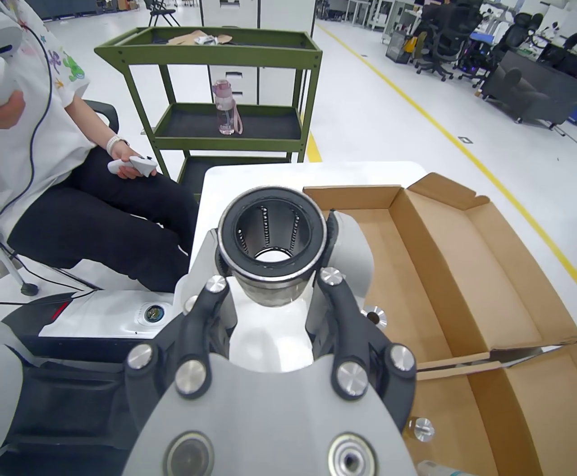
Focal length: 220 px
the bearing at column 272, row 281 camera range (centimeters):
10.1
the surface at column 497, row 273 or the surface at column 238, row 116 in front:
surface at column 497, row 273
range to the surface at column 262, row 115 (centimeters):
110.5
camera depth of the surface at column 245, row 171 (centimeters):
56.2
